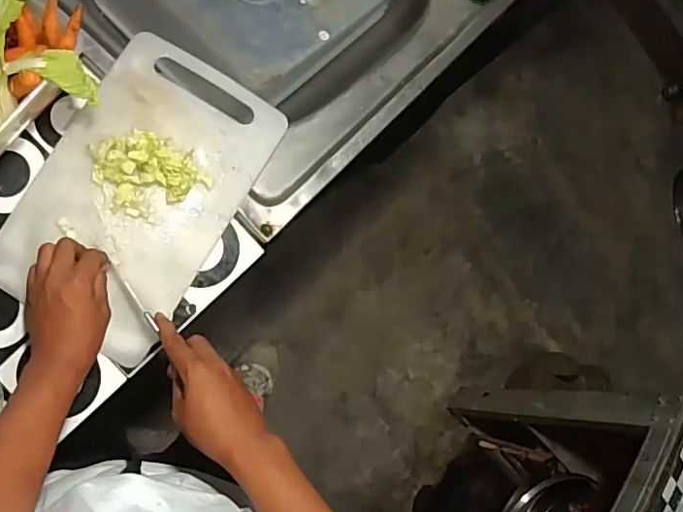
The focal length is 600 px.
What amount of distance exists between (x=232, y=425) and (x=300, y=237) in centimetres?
106.8

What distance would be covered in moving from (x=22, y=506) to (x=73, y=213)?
0.308m

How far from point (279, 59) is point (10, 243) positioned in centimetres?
35.7

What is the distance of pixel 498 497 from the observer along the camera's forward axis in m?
1.447

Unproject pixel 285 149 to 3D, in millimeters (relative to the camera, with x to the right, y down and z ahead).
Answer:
(-59, -119, 667)

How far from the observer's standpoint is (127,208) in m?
0.579

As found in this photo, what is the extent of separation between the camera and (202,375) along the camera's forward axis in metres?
0.508

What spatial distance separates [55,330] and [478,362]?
1426 mm

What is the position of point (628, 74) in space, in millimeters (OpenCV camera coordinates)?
(1143, -688, 2020)

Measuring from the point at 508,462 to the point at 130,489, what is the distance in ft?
4.276

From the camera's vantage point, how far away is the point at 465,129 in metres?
1.791

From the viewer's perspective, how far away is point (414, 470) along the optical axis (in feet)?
5.136

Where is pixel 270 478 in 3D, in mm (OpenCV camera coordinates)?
(-52, 180, 463)

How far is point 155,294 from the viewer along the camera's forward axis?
0.586 meters

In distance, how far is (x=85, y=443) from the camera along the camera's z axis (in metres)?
1.180

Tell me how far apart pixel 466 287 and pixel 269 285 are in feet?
1.915

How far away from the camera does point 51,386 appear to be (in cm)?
44.9

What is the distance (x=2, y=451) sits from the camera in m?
0.369
